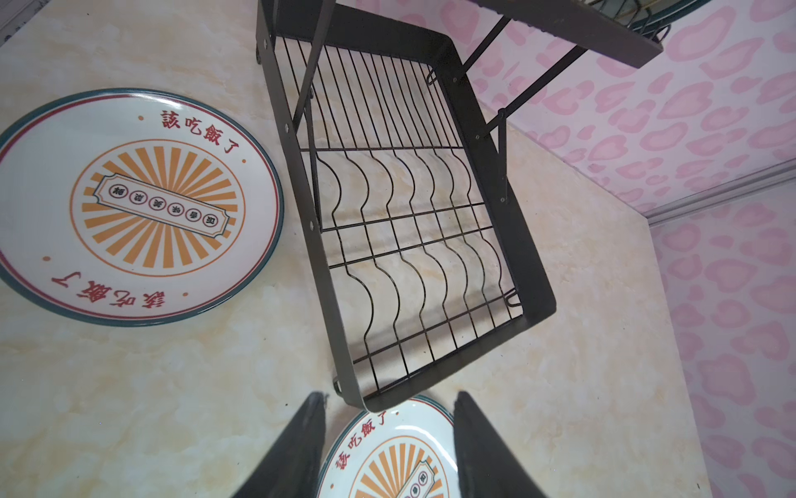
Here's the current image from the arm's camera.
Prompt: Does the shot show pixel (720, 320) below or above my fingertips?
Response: Above.

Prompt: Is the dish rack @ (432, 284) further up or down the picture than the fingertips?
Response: Up.

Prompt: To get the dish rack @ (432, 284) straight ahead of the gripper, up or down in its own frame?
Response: Down.

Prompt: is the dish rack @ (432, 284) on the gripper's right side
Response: Yes.

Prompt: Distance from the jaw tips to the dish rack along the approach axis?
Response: About 23.5 centimeters.

